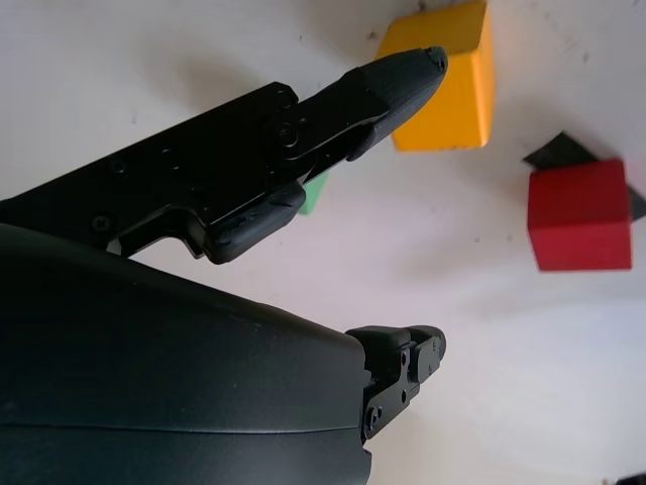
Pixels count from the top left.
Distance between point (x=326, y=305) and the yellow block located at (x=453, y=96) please About 35.6 cm
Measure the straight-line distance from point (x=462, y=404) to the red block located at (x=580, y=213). About 49.4 cm
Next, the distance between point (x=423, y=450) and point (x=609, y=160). About 71.8 cm
